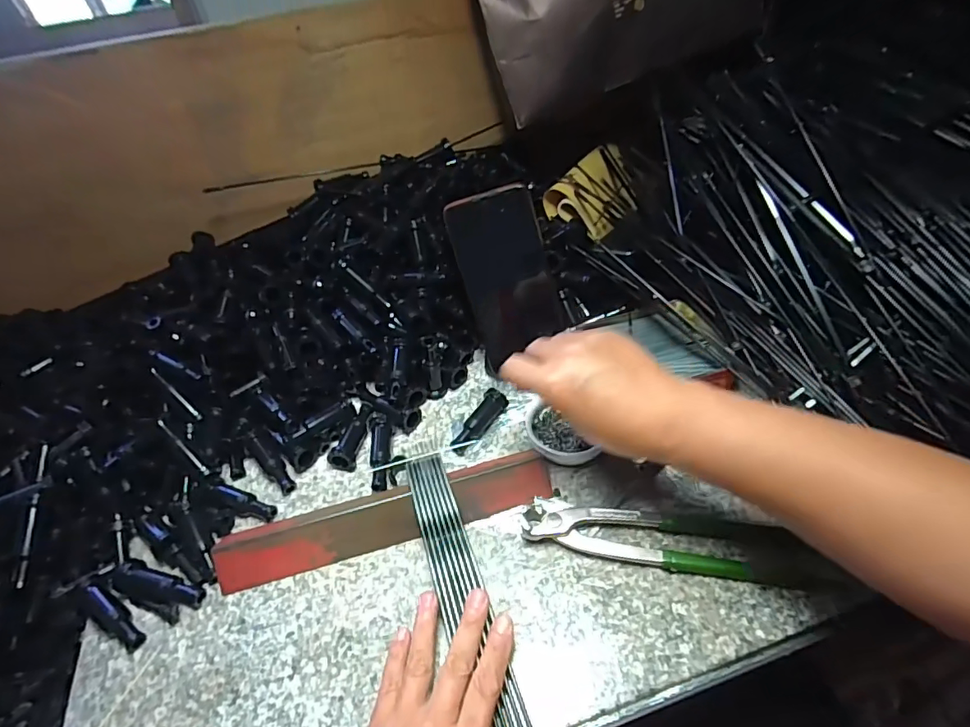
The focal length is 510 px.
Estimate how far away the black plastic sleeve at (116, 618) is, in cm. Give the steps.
Opposite edges: (82, 589), (142, 644)
Actual size across the line of sight ≈ 5.8 cm
Size in the image = √((142 - 82)² + (644 - 589)²) = 81 px
Depth = focal length · actual size / size in the image = 510 · 5.8 / 81 = 36.5 cm
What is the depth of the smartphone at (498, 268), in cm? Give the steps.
Opposite edges: (448, 204), (498, 375)
Actual size across the line of sight ≈ 16.1 cm
Size in the image = √((498 - 448)² + (375 - 204)²) = 178 px
Depth = focal length · actual size / size in the image = 510 · 16.1 / 178 = 46.1 cm
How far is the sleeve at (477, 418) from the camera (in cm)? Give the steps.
Opposite edges: (502, 392), (458, 455)
Actual size across the line of sight ≈ 6.9 cm
Size in the image = √((502 - 458)² + (455 - 392)²) = 77 px
Depth = focal length · actual size / size in the image = 510 · 6.9 / 77 = 45.7 cm
